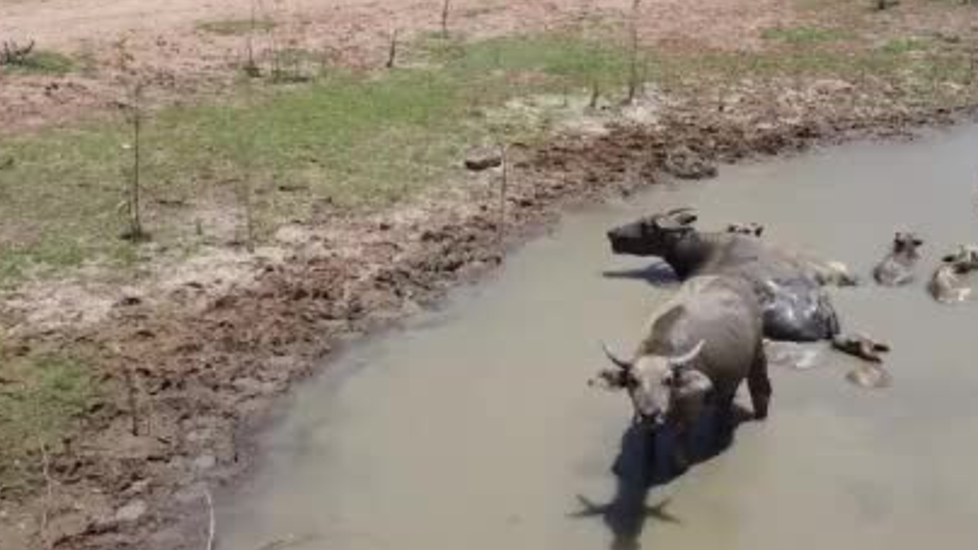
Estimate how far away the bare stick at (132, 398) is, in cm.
671.1
